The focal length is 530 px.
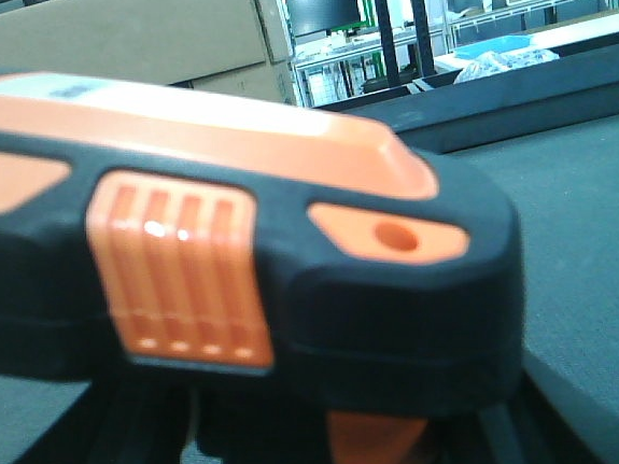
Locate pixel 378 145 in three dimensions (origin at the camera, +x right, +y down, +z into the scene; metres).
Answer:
(0.010, -0.013, 0.079)

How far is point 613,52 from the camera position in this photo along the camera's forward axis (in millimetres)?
630

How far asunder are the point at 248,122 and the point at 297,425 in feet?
0.169

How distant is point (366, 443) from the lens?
0.089 metres

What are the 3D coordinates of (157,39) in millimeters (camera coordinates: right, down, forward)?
(-200, -255, 701)

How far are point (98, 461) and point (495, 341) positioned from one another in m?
0.059

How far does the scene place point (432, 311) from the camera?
6.1 centimetres

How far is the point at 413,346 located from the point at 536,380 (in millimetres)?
32

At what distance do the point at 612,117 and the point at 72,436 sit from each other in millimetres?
714

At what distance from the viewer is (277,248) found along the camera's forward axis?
0.203 feet

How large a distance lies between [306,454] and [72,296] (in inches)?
1.98

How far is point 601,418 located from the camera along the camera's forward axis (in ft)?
0.242

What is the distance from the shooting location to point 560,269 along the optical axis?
0.361 metres

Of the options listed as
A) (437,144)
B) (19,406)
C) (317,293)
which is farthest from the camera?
(437,144)

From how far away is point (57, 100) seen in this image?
0.259ft

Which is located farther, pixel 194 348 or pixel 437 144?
pixel 437 144

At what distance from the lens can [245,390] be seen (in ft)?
0.233

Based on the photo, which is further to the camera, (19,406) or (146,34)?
(146,34)

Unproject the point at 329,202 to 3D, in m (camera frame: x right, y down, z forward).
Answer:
(0.003, -0.004, 0.068)

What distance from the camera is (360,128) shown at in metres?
0.085

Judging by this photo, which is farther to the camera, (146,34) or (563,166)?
(146,34)

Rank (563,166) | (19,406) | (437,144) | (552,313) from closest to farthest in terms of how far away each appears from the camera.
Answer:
(552,313) → (19,406) → (563,166) → (437,144)

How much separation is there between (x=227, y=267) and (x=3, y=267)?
0.025m
